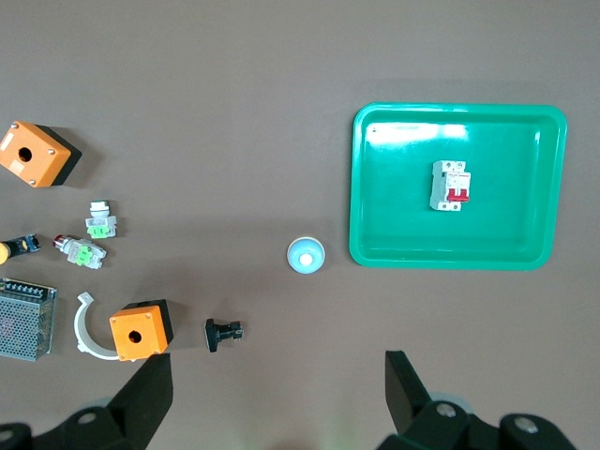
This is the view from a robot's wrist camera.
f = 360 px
### how wide the green tray is? Give it in inches.
Somewhere near 13.1 inches.

### What's the actual width across the white circuit breaker at column 451, row 191? Give it in inches.
Best guess: 2.3 inches.

### Depth reading at the green tray? Give it in inches.
Roughly 23.3 inches.

### From where this photo was taken, how far away is the white circuit breaker at column 451, row 191? Give it in inches.
It's about 21.2 inches away.

